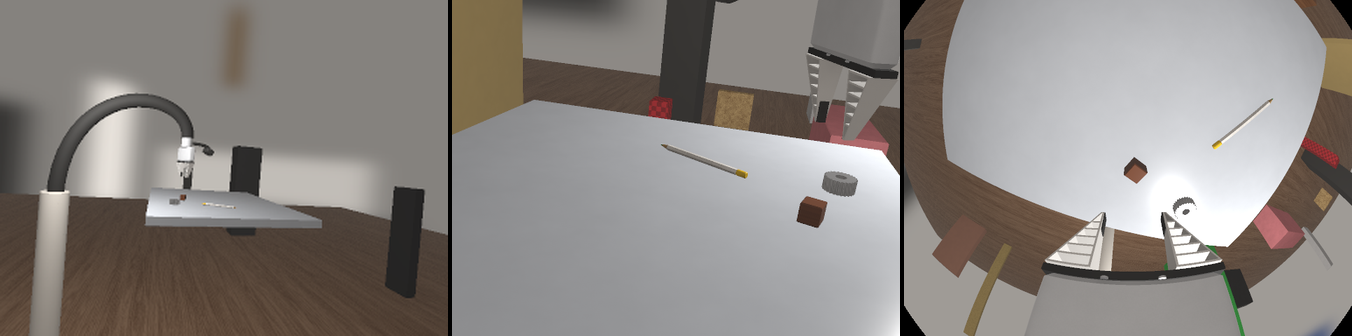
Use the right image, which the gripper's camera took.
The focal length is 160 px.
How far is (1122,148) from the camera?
21.7 cm

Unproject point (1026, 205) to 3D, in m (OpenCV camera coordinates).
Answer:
(-0.866, 0.324, 1.179)

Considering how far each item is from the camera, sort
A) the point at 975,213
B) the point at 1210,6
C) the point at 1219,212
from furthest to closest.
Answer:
the point at 975,213, the point at 1219,212, the point at 1210,6

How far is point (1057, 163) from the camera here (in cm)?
22.7

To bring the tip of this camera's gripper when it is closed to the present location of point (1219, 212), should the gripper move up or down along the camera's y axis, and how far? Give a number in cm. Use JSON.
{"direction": "down", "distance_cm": 4.2}

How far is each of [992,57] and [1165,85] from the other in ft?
0.856

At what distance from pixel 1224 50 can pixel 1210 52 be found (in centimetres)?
2.2

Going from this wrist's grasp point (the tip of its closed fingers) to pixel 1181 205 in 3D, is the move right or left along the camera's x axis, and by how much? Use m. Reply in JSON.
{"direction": "right", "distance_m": 0.079}

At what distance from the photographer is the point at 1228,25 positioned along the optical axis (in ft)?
0.425

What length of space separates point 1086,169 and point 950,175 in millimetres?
2123

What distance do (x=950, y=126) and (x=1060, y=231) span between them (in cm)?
131.9

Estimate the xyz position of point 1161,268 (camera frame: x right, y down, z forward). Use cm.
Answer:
(38.2, 115.4, 161.0)

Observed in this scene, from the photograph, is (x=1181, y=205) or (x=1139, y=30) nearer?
(x=1139, y=30)

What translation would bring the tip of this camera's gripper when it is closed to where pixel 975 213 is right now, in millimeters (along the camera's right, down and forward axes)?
(-1832, 506, 1159)

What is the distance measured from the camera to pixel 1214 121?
19.7 centimetres

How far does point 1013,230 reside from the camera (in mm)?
1363

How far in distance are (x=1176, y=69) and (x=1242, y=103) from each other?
4.31 inches

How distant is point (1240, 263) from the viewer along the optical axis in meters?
1.756

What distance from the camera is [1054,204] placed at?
0.868ft

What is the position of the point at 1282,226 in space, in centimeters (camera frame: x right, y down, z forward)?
(136.6, 51.5, 91.1)

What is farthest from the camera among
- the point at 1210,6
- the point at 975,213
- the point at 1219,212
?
the point at 975,213

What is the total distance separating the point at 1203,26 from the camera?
136 millimetres

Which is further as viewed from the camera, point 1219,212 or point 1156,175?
point 1219,212

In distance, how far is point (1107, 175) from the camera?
0.775 feet

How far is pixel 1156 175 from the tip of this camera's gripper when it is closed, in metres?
0.105

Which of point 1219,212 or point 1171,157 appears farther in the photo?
point 1219,212

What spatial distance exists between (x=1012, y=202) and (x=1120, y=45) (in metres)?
1.495
